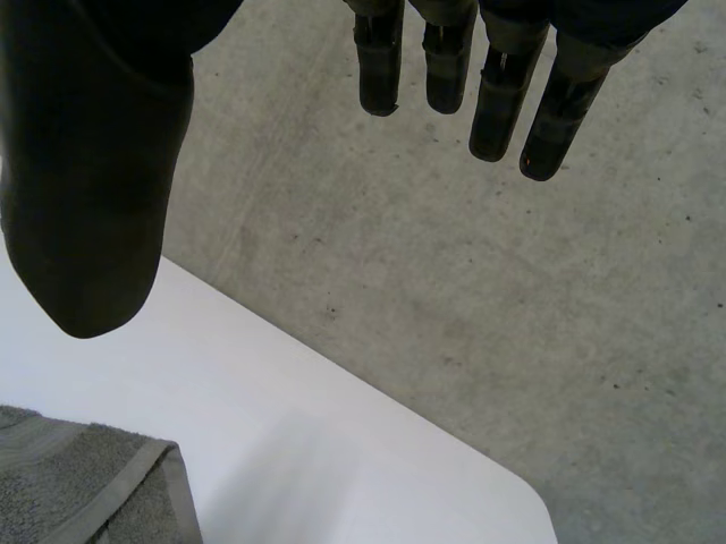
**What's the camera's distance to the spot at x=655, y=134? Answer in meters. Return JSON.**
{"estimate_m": 0.603}

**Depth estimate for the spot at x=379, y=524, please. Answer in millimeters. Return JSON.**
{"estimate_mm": 468}

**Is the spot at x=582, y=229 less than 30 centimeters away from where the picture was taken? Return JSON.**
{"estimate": false}

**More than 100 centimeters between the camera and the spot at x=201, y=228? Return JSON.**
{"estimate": false}

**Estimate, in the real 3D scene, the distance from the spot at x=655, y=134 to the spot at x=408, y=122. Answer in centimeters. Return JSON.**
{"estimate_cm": 33.7}

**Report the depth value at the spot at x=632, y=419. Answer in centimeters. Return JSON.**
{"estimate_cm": 67.5}

